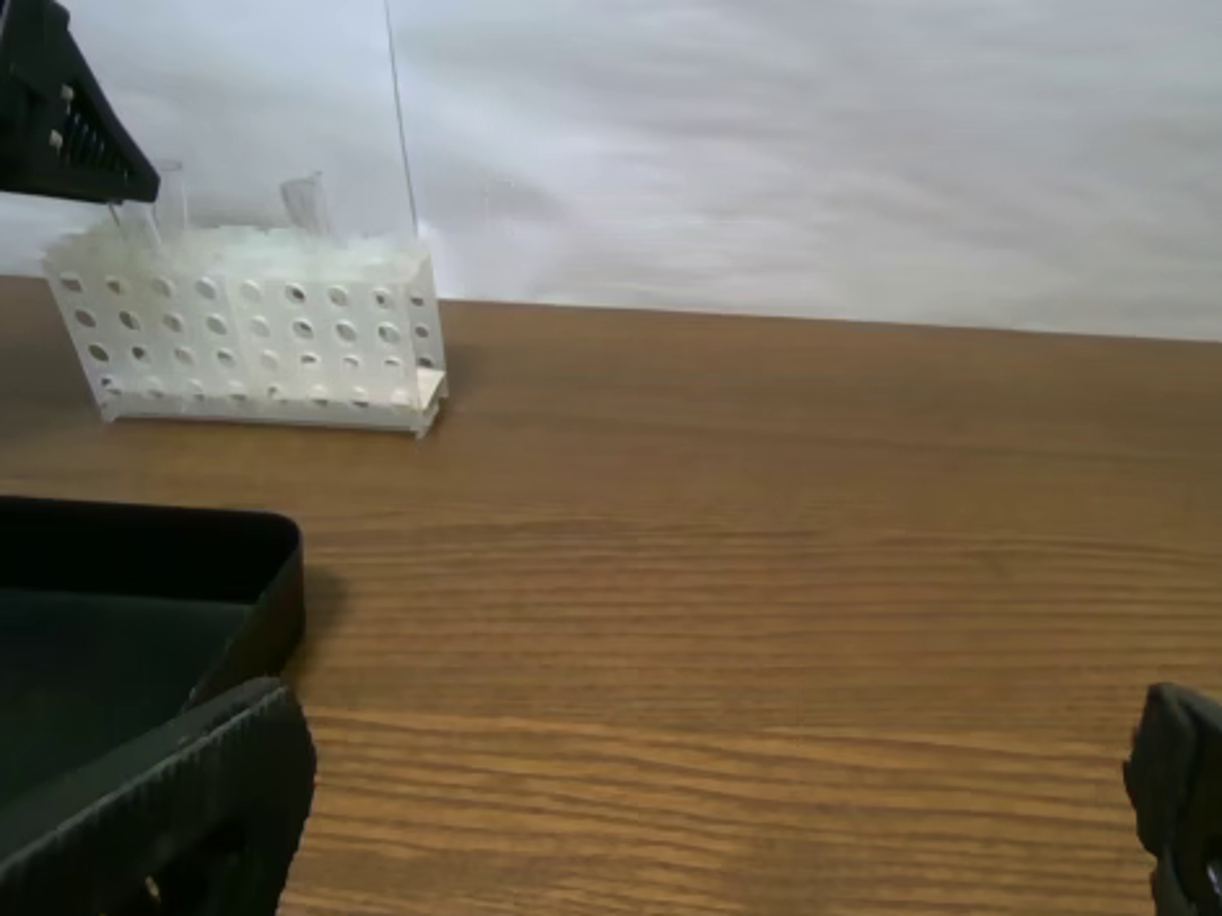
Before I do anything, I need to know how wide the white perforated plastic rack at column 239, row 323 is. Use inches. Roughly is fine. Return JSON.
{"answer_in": 4}
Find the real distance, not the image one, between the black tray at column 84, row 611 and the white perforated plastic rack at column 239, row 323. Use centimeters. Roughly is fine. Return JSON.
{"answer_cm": 16}
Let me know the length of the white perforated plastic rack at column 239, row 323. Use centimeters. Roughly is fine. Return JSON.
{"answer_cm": 19}
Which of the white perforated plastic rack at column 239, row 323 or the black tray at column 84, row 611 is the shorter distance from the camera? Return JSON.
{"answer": "black tray"}
